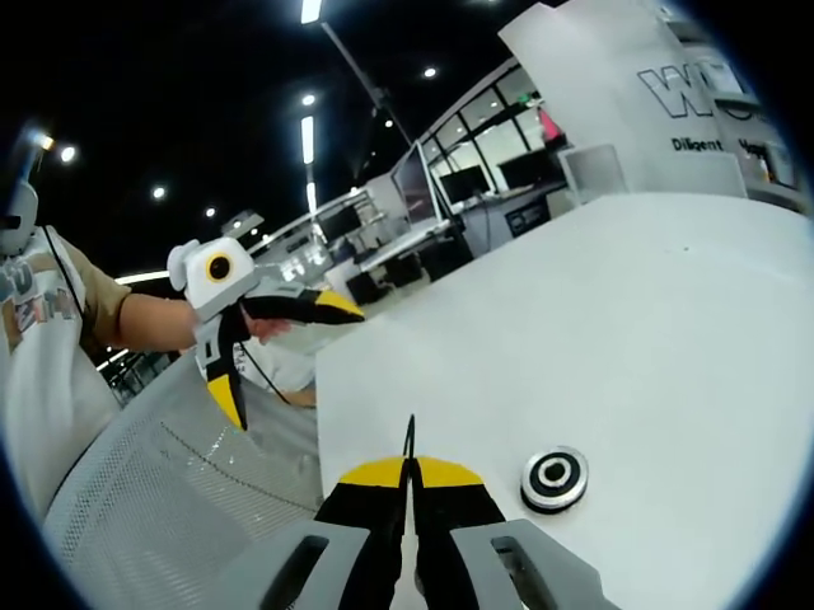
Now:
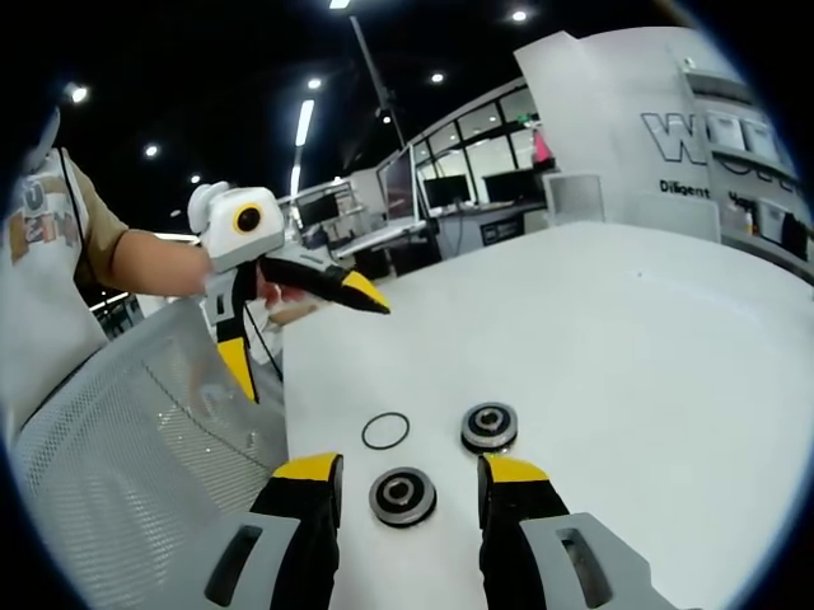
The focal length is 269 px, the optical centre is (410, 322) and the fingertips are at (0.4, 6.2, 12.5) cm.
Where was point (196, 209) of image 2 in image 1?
[173, 268]
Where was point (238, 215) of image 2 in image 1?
[209, 266]
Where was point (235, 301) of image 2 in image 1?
[222, 343]
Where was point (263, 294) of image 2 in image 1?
[255, 331]
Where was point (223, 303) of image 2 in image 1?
[210, 347]
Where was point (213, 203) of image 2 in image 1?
[186, 261]
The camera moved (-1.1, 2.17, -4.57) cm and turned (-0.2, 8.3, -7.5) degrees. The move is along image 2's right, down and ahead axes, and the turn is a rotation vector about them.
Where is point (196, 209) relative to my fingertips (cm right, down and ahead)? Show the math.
Same point in image 1: (173, 268)
Lens distortion: too large to triangulate
Depth by eye ≈ 16.7 cm
Right of the camera ≈ -19.1 cm
Down from the camera ≈ -10.1 cm
From the fingertips = (right, down, depth) - fingertips = (-19.1, -10.1, 16.7) - (0.4, 6.2, 12.5) = (-19.5, -16.3, 4.2) cm
Between the fingers? no
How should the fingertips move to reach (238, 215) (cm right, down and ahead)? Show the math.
Same point in image 1: (209, 266)
Lens distortion: large, but it has little effect on this depth
Without the rotation = (209, 266) rotated by (0.2, -8.3, 7.5) degrees = (151, 226)
Disparity in x = 151 - 238 = -87 px
Pixels from centre = 151 - 410 = -259 px
Depth = (focal length · move right - pixels from centre · move ahead) / disparity = (269 · (-1.1) - (-259) · (-4.57)) / (-87) = (-295.9 - 1183.63) / (-87) = -1479.53 / (-87) = 17.0 cm
Right of the camera ≈ -13.7 cm
Down from the camera ≈ -8.6 cm
From the fingertips = (right, down, depth) - fingertips = (-13.7, -8.6, 17.0) - (0.4, 6.2, 12.5) = (-14.1, -14.8, 4.5) cm
Between the fingers? no
